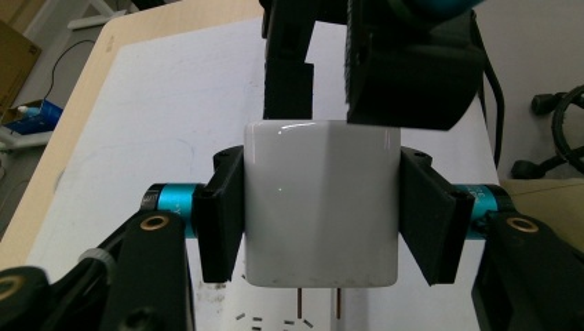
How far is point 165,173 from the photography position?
354mm

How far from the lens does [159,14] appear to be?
52.6 cm

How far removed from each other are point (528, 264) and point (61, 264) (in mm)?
428

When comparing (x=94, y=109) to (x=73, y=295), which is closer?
(x=73, y=295)

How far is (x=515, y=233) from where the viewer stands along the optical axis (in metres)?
0.06

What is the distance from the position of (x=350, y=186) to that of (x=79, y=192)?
0.41 m

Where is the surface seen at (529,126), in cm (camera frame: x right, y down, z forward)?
(72.0, -12.0, 89.9)

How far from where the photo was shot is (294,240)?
0.09 m

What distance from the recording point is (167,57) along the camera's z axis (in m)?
0.45

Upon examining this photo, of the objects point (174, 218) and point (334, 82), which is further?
point (334, 82)

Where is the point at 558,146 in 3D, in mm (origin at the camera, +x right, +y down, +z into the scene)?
(713, -50, 794)

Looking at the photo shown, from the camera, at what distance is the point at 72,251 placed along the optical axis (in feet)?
1.12

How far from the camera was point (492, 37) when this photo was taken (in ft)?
3.48

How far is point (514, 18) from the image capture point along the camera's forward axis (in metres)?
1.07

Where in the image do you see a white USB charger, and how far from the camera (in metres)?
[324,207], 0.086 metres

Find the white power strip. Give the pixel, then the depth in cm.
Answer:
(227,317), 23.4 cm

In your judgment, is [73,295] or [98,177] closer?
[73,295]

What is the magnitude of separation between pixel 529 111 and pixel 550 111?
0.05m

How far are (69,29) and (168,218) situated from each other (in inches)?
101.17
